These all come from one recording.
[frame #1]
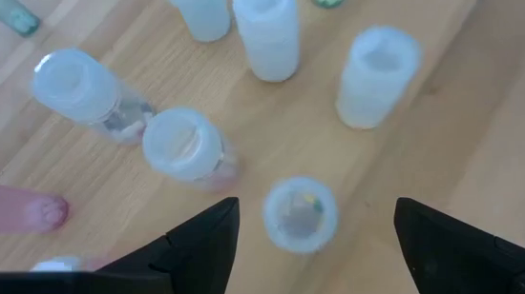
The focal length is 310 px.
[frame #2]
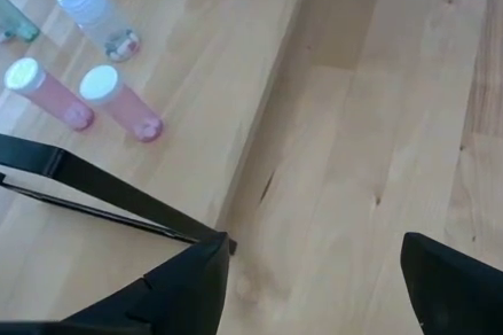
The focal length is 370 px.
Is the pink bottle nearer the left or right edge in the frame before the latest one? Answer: left
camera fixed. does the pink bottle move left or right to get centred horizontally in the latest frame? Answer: right
